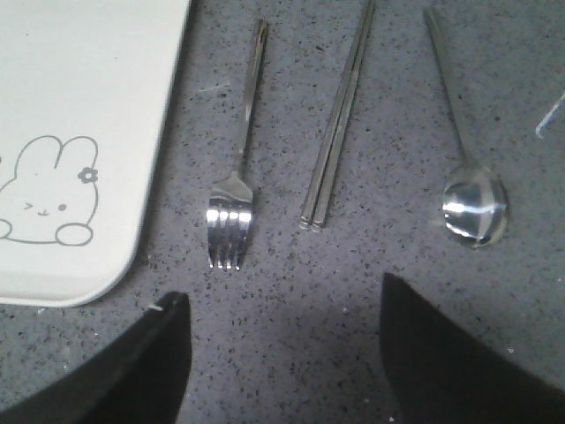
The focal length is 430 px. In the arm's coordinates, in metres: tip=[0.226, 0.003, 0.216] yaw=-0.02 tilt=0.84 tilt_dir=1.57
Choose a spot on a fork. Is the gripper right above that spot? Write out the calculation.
Fork: pixel (230, 207)
Spot straight below the gripper: (296, 370)
Offset right in the picture ≈ -0.035 m
Offset up in the picture ≈ 0.087 m
Picture right, in the arm's axes = (cos(yaw), sin(yaw)) = (cos(-0.02), sin(-0.02)) = (1.000, -0.020)
Picture up, in the arm's axes = (-sin(yaw), cos(yaw)) = (0.020, 1.000)
Move = offset right × picture right + offset up × picture up = -0.035 × (1.000, -0.020) + 0.087 × (0.020, 1.000) = (-0.033, 0.088) m
Target = tip + move = (0.226, 0.003) + (-0.033, 0.088) = (0.193, 0.091) m
Distance to move = √((-0.033)² + 0.088²) = 0.094 m
Lined up (within 0.02 m)? 0.094 ≥ 0.02, so no
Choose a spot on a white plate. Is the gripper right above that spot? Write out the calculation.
White plate: pixel (86, 70)
Spot straight below the gripper: (296, 370)
Offset right in the picture ≈ -0.135 m
Offset up in the picture ≈ 0.192 m
Picture right, in the arm's axes = (cos(yaw), sin(yaw)) = (cos(-0.02), sin(-0.02)) = (1.000, -0.020)
Picture up, in the arm's axes = (-sin(yaw), cos(yaw)) = (0.020, 1.000)
Move = offset right × picture right + offset up × picture up = -0.135 × (1.000, -0.020) + 0.192 × (0.020, 1.000) = (-0.131, 0.195) m
Target = tip + move = (0.226, 0.003) + (-0.131, 0.195) = (0.095, 0.198) m
Distance to move = √((-0.131)² + 0.195²) = 0.235 m
Lined up (within 0.02 m)? 0.235 ≥ 0.02, so no
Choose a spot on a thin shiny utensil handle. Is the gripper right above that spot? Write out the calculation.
Thin shiny utensil handle: pixel (259, 33)
Spot straight below the gripper: (296, 370)
Offset right in the picture ≈ -0.018 m
Offset up in the picture ≈ 0.224 m
Picture right, in the arm's axes = (cos(yaw), sin(yaw)) = (cos(-0.02), sin(-0.02)) = (1.000, -0.020)
Picture up, in the arm's axes = (-sin(yaw), cos(yaw)) = (0.020, 1.000)
Move = offset right × picture right + offset up × picture up = -0.018 × (1.000, -0.020) + 0.224 × (0.020, 1.000) = (-0.014, 0.224) m
Target = tip + move = (0.226, 0.003) + (-0.014, 0.224) = (0.212, 0.227) m
Distance to move = √((-0.014)² + 0.224²) = 0.224 m
Lined up (within 0.02 m)? 0.224 ≥ 0.02, so no
